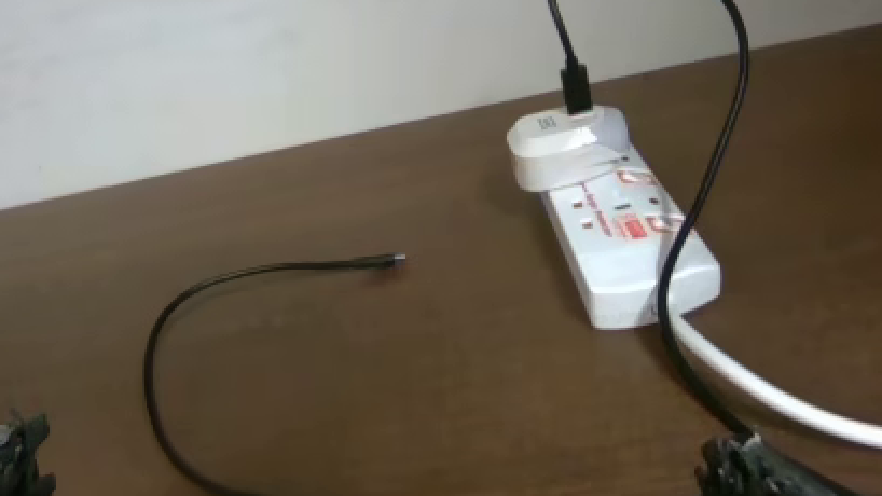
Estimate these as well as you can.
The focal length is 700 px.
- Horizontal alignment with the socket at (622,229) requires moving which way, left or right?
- right
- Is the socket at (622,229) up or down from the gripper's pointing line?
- down
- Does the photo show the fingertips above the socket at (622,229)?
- no
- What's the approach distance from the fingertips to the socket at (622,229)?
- about 26.0 centimetres
